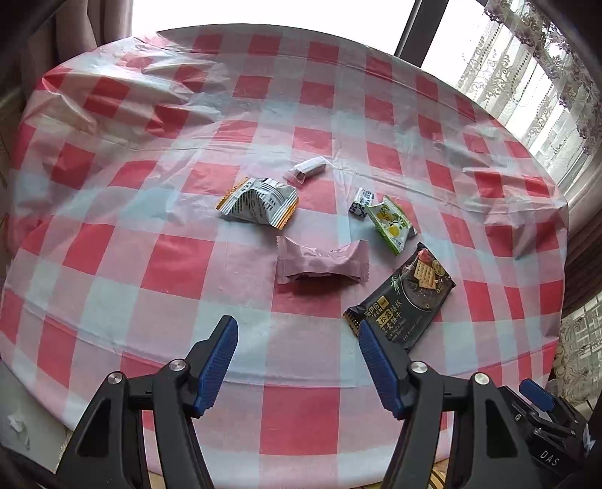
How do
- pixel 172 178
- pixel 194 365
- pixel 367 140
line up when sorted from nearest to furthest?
pixel 194 365 < pixel 172 178 < pixel 367 140

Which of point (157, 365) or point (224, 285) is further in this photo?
point (224, 285)

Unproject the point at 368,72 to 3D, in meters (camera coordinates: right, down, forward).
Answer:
(0.136, -0.359, 0.319)

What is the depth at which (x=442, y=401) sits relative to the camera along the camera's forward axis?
2.08 inches

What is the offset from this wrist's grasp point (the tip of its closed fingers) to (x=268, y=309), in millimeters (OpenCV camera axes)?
(-22, 4, 46)

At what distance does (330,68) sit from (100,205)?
1.395 ft

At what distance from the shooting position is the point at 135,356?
134 mm

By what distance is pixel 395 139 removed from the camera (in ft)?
1.08

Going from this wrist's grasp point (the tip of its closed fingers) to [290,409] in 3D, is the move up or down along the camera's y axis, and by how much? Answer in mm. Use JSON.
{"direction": "down", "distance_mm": 71}

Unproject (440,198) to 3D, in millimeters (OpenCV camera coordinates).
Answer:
(225, -96, 305)

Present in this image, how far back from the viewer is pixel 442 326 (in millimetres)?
196

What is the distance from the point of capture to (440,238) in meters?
0.26

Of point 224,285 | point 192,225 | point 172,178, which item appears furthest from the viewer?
point 172,178

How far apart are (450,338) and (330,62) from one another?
473mm

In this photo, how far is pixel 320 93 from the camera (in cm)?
32.1

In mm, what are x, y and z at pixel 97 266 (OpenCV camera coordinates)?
(-188, 6, 159)

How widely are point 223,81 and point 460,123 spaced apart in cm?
48.2

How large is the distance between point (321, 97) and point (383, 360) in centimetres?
39.7

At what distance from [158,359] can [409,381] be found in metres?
0.16

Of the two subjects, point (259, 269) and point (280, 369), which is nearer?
point (280, 369)

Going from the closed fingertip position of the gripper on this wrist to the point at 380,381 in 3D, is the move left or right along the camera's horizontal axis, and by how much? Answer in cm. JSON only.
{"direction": "right", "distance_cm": 3.3}

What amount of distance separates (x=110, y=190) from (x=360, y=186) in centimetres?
31.2

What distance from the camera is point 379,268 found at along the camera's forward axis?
21.7 centimetres

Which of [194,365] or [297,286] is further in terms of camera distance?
[297,286]

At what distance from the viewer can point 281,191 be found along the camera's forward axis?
210mm

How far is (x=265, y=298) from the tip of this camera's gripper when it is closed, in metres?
0.06

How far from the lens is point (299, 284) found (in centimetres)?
19.2
